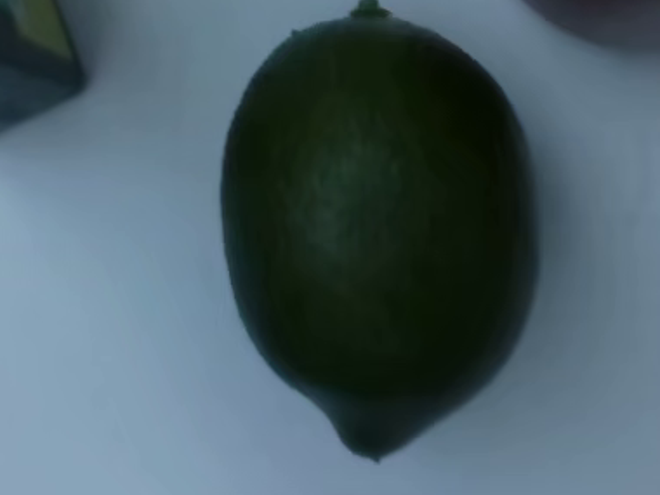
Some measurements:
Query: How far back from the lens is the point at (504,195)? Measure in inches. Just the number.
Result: 7.2
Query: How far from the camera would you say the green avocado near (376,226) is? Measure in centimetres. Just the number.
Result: 17.5
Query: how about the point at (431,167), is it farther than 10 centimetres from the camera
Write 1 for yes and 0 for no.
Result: 1
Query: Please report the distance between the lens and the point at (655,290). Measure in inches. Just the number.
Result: 9.0
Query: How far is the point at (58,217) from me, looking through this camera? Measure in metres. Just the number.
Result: 0.235
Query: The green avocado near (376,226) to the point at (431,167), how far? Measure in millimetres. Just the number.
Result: 14
